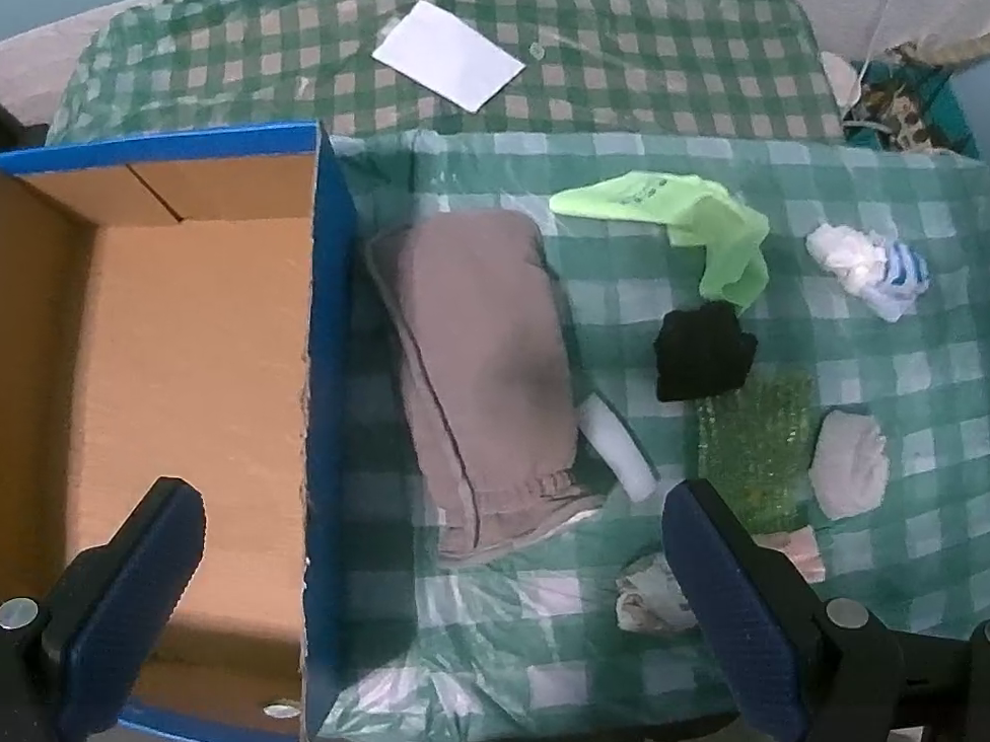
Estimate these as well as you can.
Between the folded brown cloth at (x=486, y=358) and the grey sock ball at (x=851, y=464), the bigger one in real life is the folded brown cloth.
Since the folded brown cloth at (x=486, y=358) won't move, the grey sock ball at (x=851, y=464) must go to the left in the image to meet it.
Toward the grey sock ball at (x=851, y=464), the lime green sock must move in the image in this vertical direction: down.
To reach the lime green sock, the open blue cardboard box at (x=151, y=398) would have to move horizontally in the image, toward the right.
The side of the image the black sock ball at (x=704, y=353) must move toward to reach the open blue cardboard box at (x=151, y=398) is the left.
